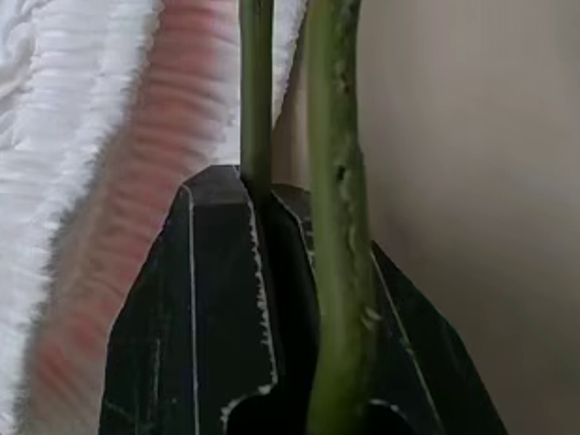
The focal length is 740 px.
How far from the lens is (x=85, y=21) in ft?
0.330

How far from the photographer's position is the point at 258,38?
8.9 centimetres

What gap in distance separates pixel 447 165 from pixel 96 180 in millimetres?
47

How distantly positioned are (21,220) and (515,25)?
70 mm

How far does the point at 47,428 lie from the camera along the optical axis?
0.107m

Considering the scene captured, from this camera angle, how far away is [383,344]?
0.064m

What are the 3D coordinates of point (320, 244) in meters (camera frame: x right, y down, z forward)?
(0.002, 0.002, 0.063)

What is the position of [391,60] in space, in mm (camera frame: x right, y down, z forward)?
(13, -21, 100)

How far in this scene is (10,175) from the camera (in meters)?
0.104

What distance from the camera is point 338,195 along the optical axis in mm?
61

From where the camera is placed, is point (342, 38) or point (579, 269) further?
point (579, 269)

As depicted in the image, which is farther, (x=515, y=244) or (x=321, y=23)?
(x=515, y=244)

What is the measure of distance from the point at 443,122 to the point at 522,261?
0.020 metres

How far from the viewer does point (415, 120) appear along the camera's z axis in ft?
0.329

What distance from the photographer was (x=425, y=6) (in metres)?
0.097

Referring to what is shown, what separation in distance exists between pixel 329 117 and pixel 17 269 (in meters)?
0.062

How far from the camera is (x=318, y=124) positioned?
59 millimetres

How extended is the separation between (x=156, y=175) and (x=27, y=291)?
24 millimetres

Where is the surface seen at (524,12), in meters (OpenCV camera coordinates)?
(0.029, -0.025, 0.093)
